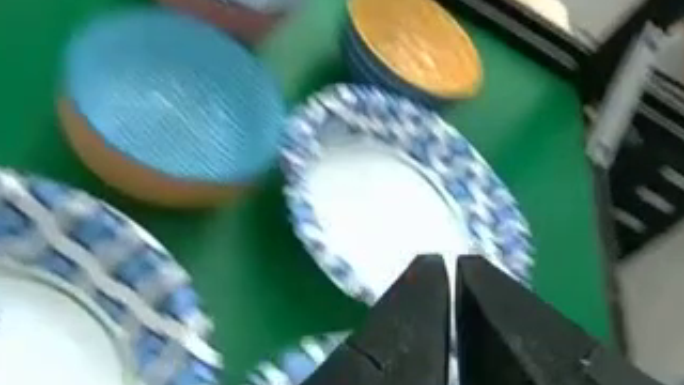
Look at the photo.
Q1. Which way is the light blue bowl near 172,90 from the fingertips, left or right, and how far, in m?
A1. left 0.140m

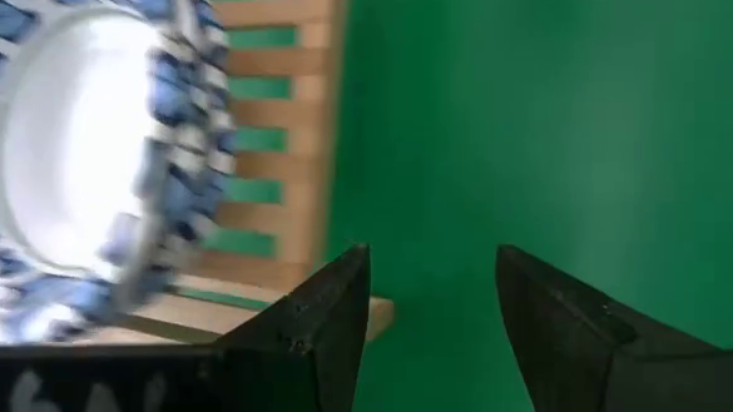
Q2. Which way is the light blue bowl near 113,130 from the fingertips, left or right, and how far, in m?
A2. left 0.171m

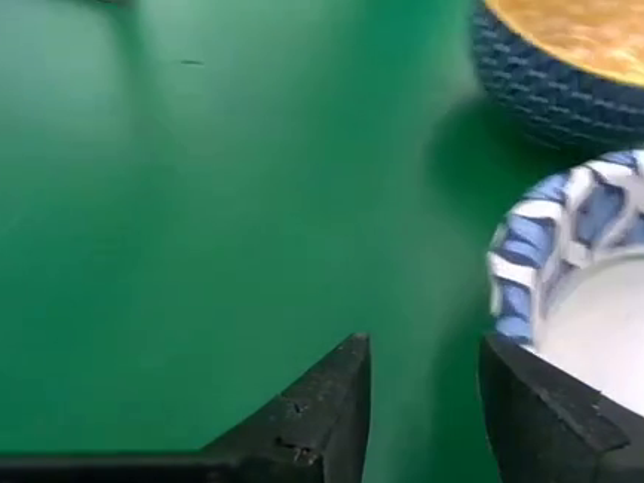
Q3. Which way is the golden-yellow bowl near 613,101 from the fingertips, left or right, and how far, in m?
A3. right 0.079m

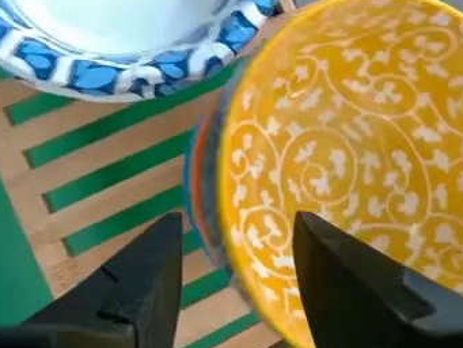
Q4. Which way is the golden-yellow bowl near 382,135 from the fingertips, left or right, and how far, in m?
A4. right 0.062m

